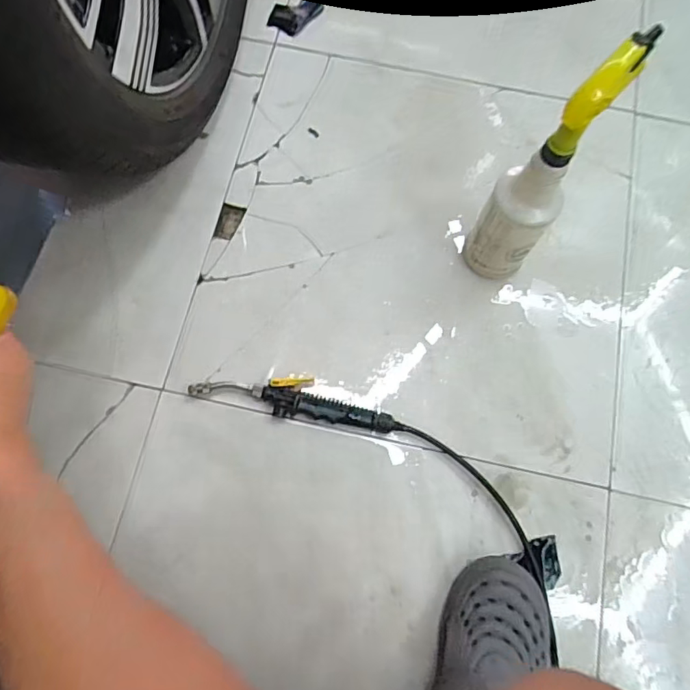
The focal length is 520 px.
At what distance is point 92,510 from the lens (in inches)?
25.69

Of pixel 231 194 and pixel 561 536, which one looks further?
pixel 231 194

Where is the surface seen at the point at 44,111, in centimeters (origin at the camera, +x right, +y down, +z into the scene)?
(-25.8, -20.1, 45.1)

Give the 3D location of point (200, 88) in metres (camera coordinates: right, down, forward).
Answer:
(-0.201, -0.358, 0.731)

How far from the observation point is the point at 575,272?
34.05 inches

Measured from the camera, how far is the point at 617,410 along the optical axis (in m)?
0.71

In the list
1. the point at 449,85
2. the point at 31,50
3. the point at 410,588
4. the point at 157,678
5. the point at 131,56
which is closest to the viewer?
the point at 157,678

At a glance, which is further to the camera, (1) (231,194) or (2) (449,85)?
(2) (449,85)

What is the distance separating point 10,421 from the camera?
0.942 ft

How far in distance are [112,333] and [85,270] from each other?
101mm

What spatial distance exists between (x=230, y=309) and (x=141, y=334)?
12.6cm

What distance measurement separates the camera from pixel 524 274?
0.77 m

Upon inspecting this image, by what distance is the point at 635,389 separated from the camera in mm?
721

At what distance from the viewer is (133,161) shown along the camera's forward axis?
616 mm

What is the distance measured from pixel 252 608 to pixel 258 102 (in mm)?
738

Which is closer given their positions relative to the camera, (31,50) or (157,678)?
(157,678)

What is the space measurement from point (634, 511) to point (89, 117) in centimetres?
77.9

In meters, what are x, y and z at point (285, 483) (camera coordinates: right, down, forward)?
(-0.076, 0.177, 0.668)

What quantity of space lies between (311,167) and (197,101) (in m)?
0.19

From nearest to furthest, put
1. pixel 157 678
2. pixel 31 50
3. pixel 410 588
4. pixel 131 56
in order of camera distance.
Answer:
pixel 157 678 → pixel 31 50 → pixel 131 56 → pixel 410 588

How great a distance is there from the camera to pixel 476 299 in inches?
29.79

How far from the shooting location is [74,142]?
502mm

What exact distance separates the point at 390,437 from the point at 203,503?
0.820 feet
